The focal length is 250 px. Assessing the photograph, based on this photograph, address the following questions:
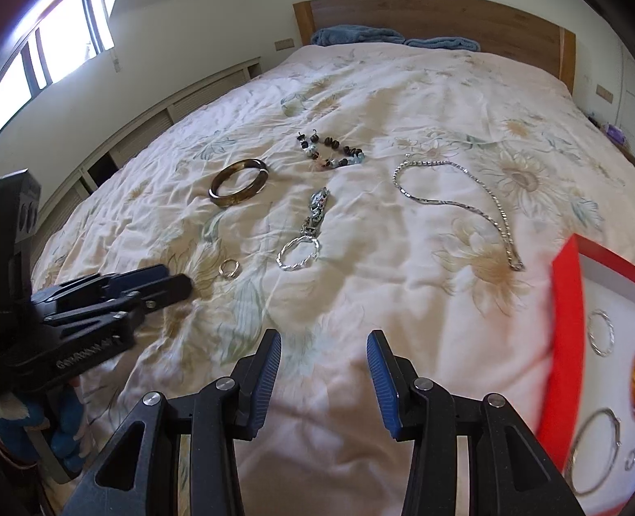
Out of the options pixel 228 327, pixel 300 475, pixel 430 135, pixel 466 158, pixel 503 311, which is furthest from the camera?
pixel 430 135

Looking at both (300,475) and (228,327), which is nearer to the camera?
(300,475)

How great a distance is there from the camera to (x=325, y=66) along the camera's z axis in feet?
2.727

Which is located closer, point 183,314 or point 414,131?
point 183,314

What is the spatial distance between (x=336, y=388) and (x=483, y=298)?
0.115m

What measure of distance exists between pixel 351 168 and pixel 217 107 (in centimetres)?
74.1

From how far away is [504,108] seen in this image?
361 millimetres

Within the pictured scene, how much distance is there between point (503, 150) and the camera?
24.9 cm

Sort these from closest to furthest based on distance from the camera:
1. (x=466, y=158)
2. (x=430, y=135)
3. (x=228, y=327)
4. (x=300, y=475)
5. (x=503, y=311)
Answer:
(x=300, y=475), (x=503, y=311), (x=228, y=327), (x=466, y=158), (x=430, y=135)

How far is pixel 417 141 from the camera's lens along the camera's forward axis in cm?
28.7

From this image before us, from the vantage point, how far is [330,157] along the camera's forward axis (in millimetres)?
286

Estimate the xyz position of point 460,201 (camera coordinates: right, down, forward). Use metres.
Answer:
(0.131, -0.054, 0.201)

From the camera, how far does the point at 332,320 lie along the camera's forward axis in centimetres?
16.5

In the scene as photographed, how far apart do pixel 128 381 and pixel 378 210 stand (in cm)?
27.2

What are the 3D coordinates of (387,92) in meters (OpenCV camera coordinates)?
(0.132, -0.321, 0.397)

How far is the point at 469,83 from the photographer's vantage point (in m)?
0.496

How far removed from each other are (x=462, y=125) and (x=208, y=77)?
172.3 centimetres

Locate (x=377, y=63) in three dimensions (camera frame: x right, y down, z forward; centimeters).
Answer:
(22.2, -74.8, 72.8)

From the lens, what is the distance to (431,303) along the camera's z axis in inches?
6.15

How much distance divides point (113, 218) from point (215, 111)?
21.38 inches

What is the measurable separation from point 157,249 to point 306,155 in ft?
0.655

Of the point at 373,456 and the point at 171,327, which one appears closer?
the point at 373,456

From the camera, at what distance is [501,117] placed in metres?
0.327
